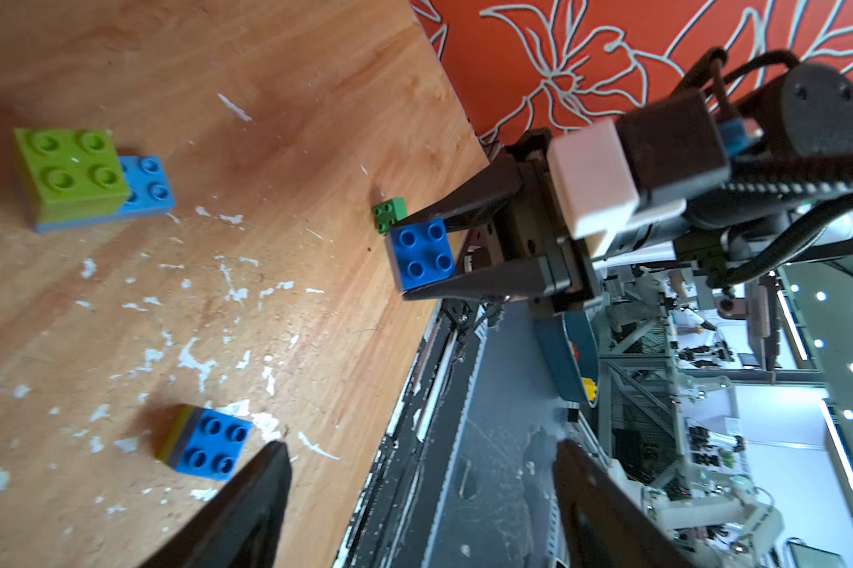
Counting only the direction the gripper points, the green brick at (72, 177) is ahead of the jaw tips by 9 centimeters.
Centering the claw on the green brick at (72, 177) means moving it 16 centimeters left and 5 centimeters up.
Depth-wise, along the approach, the studded blue brick at (419, 246) lies in front of the fingers by 12 centimeters.
